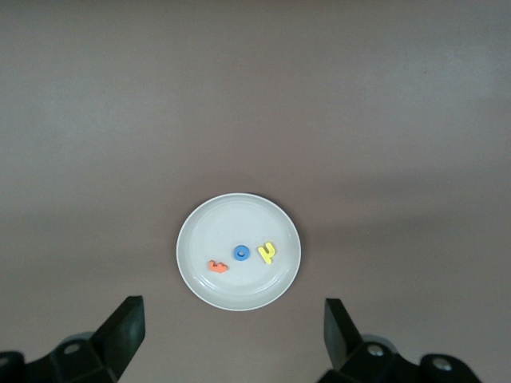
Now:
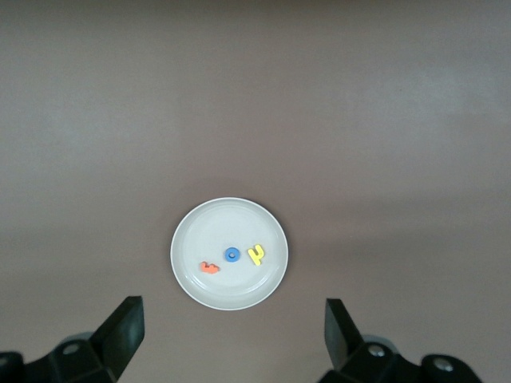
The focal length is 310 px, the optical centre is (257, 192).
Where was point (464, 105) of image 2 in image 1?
[496, 88]
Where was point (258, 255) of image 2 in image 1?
[269, 253]
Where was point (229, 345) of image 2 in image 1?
[239, 346]
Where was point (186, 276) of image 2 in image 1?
[193, 276]
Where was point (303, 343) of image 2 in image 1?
[316, 343]
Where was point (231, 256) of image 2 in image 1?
[240, 254]
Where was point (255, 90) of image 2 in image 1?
[264, 75]
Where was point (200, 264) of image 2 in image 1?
[207, 263]
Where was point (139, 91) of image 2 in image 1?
[138, 78]
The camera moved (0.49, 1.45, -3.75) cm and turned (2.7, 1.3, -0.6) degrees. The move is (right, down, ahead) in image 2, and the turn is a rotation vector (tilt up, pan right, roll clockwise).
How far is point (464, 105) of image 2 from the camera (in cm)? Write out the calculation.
Same point in image 1: (496, 88)
Lens distortion: small
With the camera's turn undone = (496, 88) rotated by (-2.7, -1.3, 0.6) degrees = (483, 108)
Disparity in x = 483 − 464 = 19 px
Pixels from centre = 483 − 257 = 226 px
Depth = (focal length × move right − pixels from centre × move ahead) ÷ disparity = (310 × 0.49 − 226 × (-3.75)) ÷ 19 = (151.9 − (-847.5)) ÷ 19 = 999.4 ÷ 19 = 52.6 cm
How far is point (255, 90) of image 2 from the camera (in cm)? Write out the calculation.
Same point in image 1: (264, 75)
Lens distortion: small
With the camera's turn undone = (264, 75) rotated by (-2.7, -1.3, 0.6) degrees = (258, 91)
Disparity in x = 258 − 255 = 3 px, too small to triangulate
Depth by eye ≈ 51.2 cm
